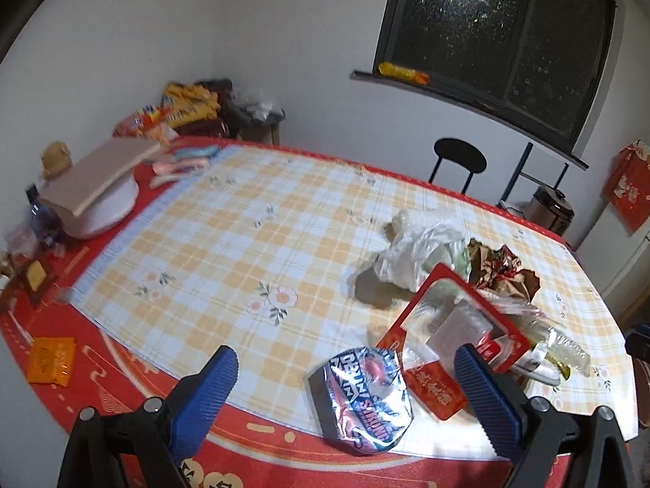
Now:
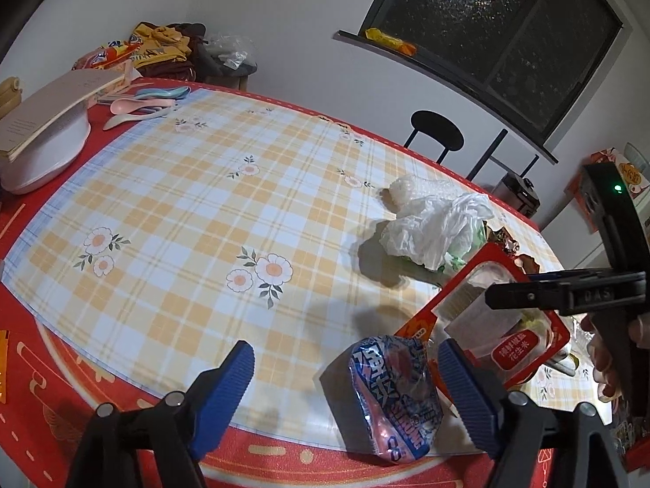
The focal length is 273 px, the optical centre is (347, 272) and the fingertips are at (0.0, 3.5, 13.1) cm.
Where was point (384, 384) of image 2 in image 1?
[357, 385]
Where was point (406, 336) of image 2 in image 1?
[383, 348]
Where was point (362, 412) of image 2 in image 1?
[332, 406]
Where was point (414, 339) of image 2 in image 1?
[390, 350]
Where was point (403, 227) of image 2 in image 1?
[384, 256]
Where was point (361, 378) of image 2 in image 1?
[335, 378]
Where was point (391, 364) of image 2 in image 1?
[365, 370]
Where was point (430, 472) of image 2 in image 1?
[401, 468]
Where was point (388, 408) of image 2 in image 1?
[357, 405]
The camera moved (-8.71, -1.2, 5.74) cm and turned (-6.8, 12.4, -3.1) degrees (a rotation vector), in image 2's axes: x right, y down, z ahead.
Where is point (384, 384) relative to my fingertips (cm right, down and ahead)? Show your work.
In image 1: (357, 385)
Lens distortion: small
Without the rotation = (357, 385) rotated by (6.8, -12.4, 3.1) degrees = (293, 349)
Disparity in x = 293 − 384 = -91 px
Pixels from centre = 293 − 347 = -54 px
Depth = (focal length × move right − pixels from centre × move ahead) / disparity = (273 × (-8.71) − (-54) × 5.74) / (-91) = (-2377.83 − (-309.96)) / (-91) = -2067.87 / (-91) = 22.7 cm
Right of the camera ≈ 3.3 cm
Down from the camera ≈ 10.0 cm
Offset = (right, down, depth) − fingertips = (3.3, 10.0, 22.7) − (0.0, 3.5, 13.1) = (3.3, 6.5, 9.6) cm
Would closing now pinch that exact spot? no
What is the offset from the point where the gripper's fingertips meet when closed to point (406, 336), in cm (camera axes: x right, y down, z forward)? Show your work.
In image 1: (383, 348)
Lens distortion: small
Without the rotation = (383, 348) rotated by (6.8, -12.4, 3.1) degrees = (320, 314)
Disparity in x = 320 − 406 = -86 px
Pixels from centre = 320 − 347 = -27 px
Depth = (focal length × move right − pixels from centre × move ahead) / disparity = (273 × (-8.71) − (-27) × 5.74) / (-86) = (-2377.83 − (-154.98)) / (-86) = -2222.85 / (-86) = 25.8 cm
Right of the camera ≈ 5.7 cm
Down from the camera ≈ 6.3 cm
Offset = (right, down, depth) − fingertips = (5.7, 6.3, 25.8) − (0.0, 3.5, 13.1) = (5.7, 2.8, 12.7) cm
Would closing now pinch that exact spot? no
